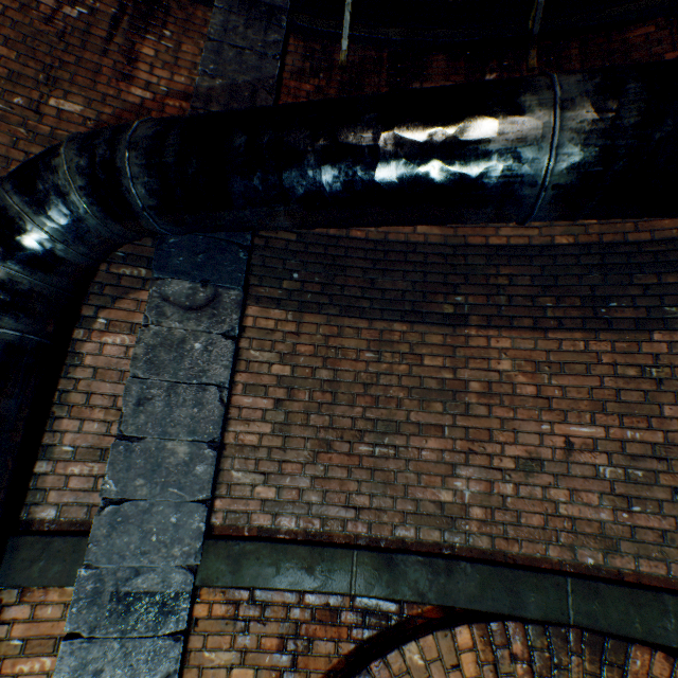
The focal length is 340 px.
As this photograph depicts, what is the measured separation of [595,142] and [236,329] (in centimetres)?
230

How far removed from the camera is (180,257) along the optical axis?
259 centimetres

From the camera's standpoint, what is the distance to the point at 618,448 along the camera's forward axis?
94.7 inches

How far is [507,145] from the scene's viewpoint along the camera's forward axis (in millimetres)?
1397

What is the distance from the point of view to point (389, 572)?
2312 millimetres

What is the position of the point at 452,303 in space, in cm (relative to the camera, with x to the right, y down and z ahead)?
(97, -30, 287)

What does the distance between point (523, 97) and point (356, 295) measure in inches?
69.2

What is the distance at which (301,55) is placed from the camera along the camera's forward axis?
3.48m

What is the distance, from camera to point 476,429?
2.60 metres

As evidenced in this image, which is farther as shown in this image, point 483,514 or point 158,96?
point 158,96

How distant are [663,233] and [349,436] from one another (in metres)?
2.96

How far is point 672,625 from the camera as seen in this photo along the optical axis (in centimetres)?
203

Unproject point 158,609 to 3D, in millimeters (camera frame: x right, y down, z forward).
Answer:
(-1110, 1664, 2084)

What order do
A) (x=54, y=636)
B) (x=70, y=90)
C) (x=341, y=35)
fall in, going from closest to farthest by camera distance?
(x=54, y=636), (x=70, y=90), (x=341, y=35)

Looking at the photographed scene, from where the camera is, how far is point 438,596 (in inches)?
89.2

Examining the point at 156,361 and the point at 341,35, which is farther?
the point at 341,35

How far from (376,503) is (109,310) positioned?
8.12 ft

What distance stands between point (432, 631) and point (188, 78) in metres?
4.84

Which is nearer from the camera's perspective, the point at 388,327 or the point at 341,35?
the point at 388,327

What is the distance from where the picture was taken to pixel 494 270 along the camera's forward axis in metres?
2.90

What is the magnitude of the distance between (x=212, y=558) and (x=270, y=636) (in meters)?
0.66

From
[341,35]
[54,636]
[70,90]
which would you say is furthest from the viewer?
[341,35]

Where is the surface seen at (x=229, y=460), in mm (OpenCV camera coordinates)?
(-814, 900, 2516)
